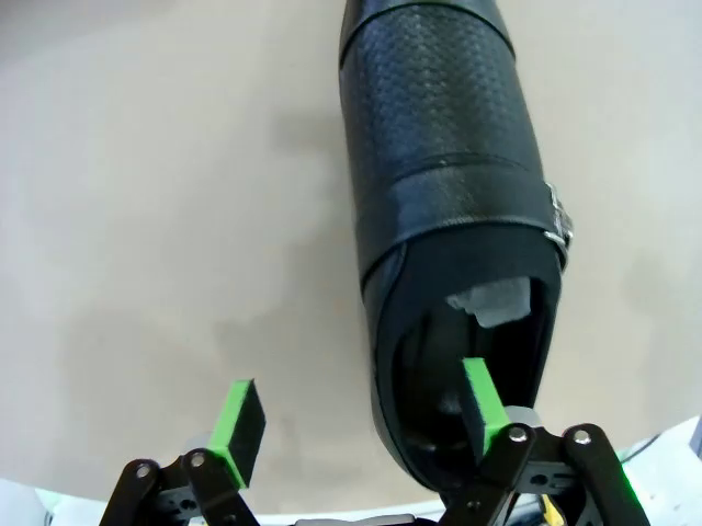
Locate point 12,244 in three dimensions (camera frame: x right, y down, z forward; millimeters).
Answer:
(-213, -15, 183)

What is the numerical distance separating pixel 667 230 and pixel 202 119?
30.4 cm

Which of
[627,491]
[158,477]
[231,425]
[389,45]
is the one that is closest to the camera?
[627,491]

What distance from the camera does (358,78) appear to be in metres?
0.143

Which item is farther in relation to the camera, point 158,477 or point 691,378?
point 691,378

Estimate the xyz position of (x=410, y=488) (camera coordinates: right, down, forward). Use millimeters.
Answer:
(40, 156, 253)

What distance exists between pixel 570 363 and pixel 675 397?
0.159 m

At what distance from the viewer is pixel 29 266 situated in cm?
18.8

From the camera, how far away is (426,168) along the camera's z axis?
121mm

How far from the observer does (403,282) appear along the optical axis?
11.6 centimetres

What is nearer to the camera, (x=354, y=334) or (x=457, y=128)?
(x=457, y=128)

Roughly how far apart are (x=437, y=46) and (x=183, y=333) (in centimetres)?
19.0

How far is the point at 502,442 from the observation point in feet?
0.296

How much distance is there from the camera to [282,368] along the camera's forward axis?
218 millimetres

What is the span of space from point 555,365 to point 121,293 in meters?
0.272

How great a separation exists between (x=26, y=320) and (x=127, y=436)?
104 millimetres

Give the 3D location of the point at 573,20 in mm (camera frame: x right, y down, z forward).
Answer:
(130, -148, 178)

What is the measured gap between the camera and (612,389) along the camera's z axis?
0.820 feet

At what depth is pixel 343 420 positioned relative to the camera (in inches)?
9.10

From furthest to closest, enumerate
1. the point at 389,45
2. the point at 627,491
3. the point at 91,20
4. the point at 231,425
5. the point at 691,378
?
the point at 691,378 > the point at 91,20 > the point at 389,45 > the point at 231,425 > the point at 627,491

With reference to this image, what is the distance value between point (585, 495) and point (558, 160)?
182mm

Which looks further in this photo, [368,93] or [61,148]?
[61,148]

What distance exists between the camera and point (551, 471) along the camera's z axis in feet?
0.280
